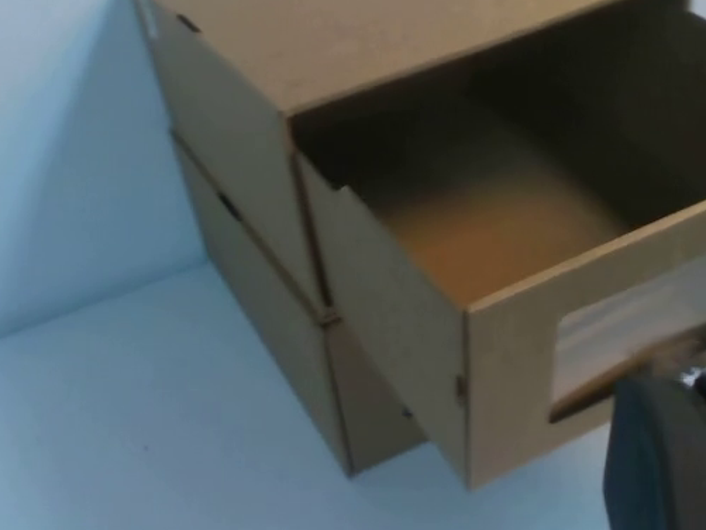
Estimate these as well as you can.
1. which one closer to camera, the point at <109, 350> or the point at <102, 464>?
the point at <102, 464>
2. the pale wall at <19, 117> further than 0.4 m from cam
Return a boolean.
true
3. Please report the distance between the lens and the point at <282, 377>.
0.544 m
4. Distance of the point at <120, 474> from the lens?
0.502 m
5. Depth reading at the point at <216, 350>?
0.577 m
6. Can you tell how far the point at <73, 40> is from the camera?
0.529 m
7. Determine whether the point at <250, 474> is positioned at a distance of less than 1 m from the camera. Return a boolean.
true
8. Compute the norm of the vector from the point at <216, 350> to the pale wall at <19, 117>.
0.193 m
